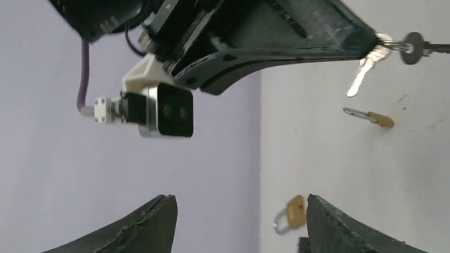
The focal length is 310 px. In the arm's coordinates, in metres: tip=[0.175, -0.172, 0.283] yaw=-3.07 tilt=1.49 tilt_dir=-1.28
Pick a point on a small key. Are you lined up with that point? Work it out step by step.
Small key: at (380, 51)
Where the gripper would land if lowered straight down: right of the image
Offset right in the image ~ 0.054 m (as if seen from straight overhead; perspective puts the point's pixel left of the landing spot)
Offset up in the image ~ 0.069 m
Image right, in the arm's axes = (cos(yaw), sin(yaw)) = (cos(-3.07), sin(-3.07)) = (-0.997, -0.072)
Image up, in the arm's axes = (-sin(yaw), cos(yaw)) = (0.072, -0.997)
Move = offset right * image right + offset up * image up = 0.054 * (-0.997, -0.072) + 0.069 * (0.072, -0.997) = (-0.049, -0.073) m
Target = tip + move = (0.175, -0.172) + (-0.049, -0.073) = (0.126, -0.245) m
Length of the move = sqrt((-0.049)**2 + (-0.073)**2) = 0.088 m
Lined up (within 0.02 m)? 0.088 >= 0.02, so no
